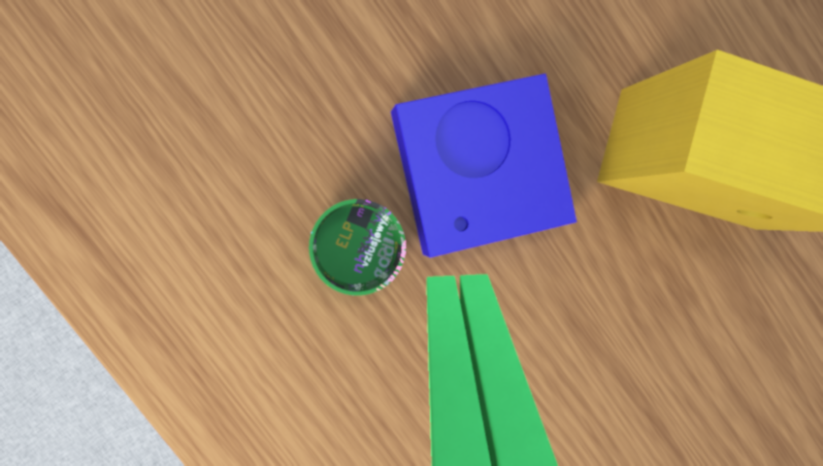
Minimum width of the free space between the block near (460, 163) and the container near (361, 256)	0.4 in
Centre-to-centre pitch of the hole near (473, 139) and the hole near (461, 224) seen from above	1.8 in
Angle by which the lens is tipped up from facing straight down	8 deg
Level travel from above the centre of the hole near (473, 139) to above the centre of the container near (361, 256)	3.4 in
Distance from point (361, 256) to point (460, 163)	3.0 in
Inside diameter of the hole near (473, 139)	1.6 in
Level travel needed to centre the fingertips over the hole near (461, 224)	2.0 in
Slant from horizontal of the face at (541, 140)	0 deg
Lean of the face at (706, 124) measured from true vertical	90 deg
